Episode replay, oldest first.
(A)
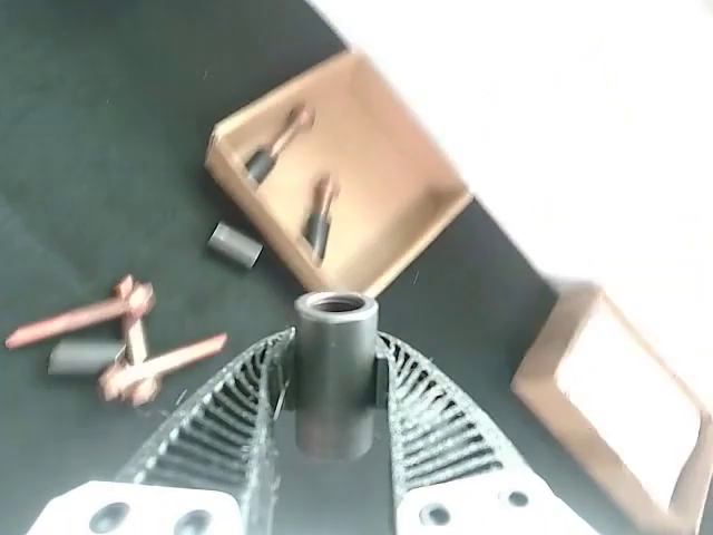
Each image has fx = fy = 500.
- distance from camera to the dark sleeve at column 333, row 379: 0.119 meters.
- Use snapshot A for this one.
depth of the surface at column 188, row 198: 0.360 meters.
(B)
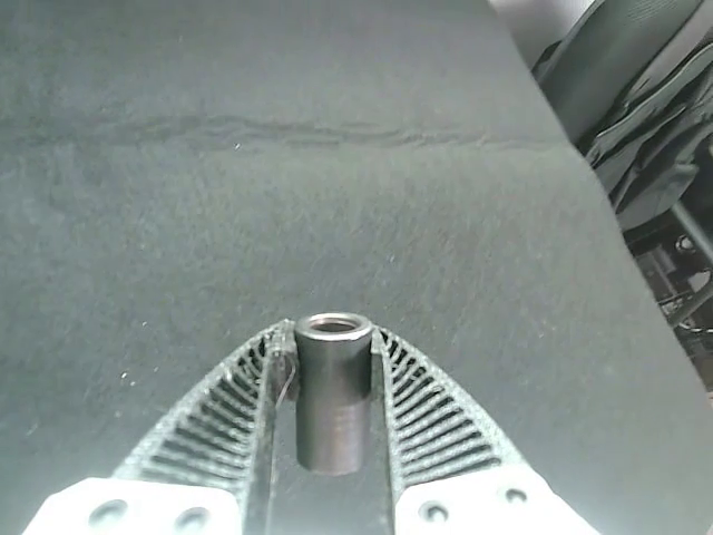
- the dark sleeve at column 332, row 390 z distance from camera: 0.125 meters.
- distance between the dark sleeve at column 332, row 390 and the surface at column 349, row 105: 0.221 meters.
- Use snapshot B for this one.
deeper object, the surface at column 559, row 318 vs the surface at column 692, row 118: The surface at column 692, row 118.
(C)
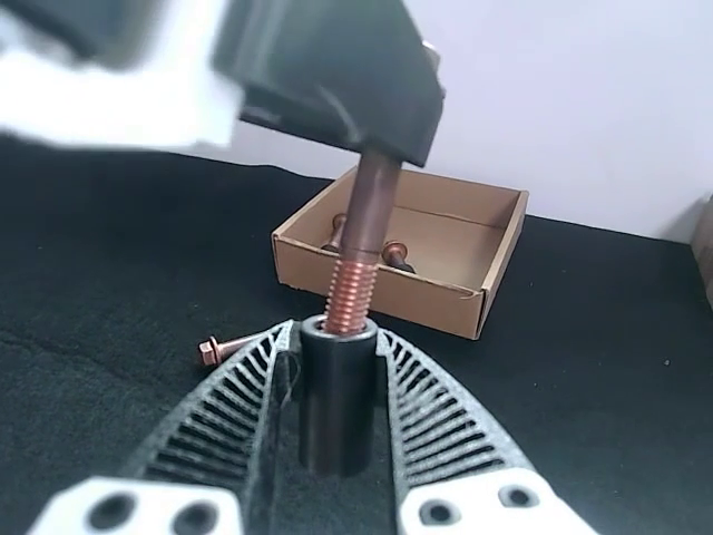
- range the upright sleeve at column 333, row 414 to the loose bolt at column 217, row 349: 0.199 meters.
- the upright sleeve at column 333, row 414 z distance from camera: 0.124 meters.
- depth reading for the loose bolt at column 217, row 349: 0.304 meters.
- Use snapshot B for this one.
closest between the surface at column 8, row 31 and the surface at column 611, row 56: The surface at column 8, row 31.
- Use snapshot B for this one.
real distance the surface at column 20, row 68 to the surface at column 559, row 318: 0.315 meters.
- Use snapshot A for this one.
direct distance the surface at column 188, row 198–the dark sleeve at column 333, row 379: 0.280 meters.
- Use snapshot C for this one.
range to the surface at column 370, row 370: 0.124 meters.
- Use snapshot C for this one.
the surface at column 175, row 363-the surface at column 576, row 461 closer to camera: The surface at column 576, row 461.
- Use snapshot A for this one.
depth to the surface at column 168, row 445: 0.091 meters.
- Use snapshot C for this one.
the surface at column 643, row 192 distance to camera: 0.422 meters.
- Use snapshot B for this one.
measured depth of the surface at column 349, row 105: 0.304 meters.
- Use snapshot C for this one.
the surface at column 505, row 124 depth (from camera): 0.436 meters.
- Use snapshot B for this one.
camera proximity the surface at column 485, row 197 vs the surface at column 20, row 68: The surface at column 20, row 68.
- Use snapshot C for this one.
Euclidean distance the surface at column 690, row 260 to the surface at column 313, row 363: 0.403 meters.
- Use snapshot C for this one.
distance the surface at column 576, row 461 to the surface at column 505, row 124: 0.289 meters.
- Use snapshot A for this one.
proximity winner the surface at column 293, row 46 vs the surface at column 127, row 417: The surface at column 127, row 417.
